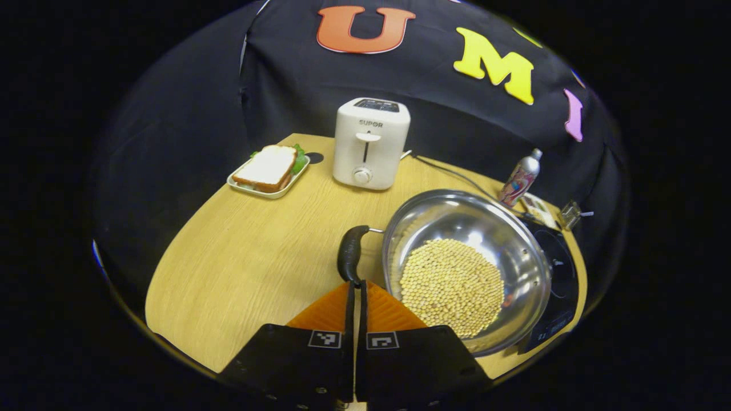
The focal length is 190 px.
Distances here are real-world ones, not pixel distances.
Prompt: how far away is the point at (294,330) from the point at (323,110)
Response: Somewhere around 616 millimetres.

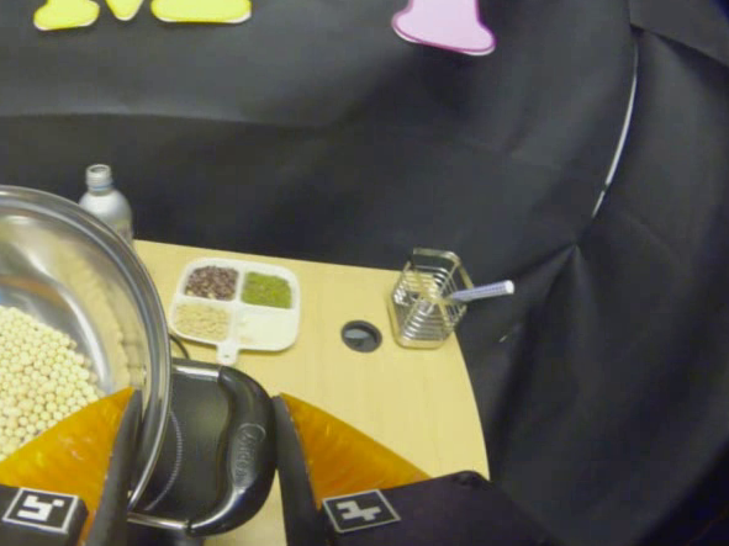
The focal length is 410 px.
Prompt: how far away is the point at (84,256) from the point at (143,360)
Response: Somewhere around 78 millimetres.

